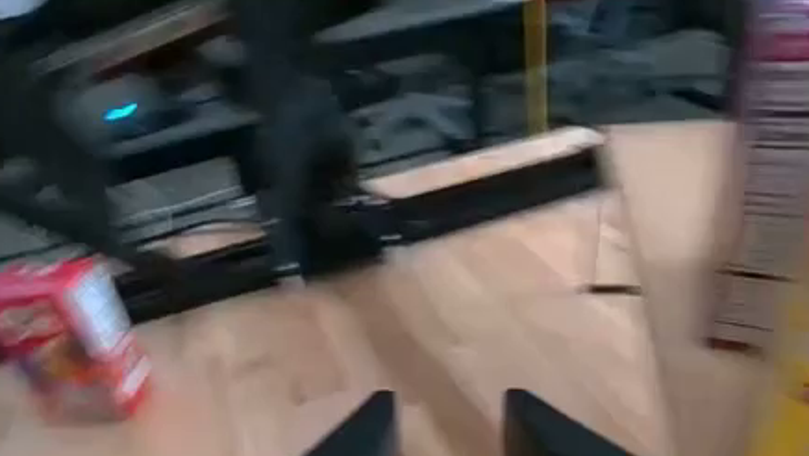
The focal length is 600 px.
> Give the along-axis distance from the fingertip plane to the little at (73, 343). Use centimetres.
Roughly 29.9 cm ahead of the tips.
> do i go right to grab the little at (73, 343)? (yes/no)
No.
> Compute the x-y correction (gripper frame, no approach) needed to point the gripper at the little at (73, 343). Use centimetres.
It's 24.9 cm to the left and 11.9 cm down.
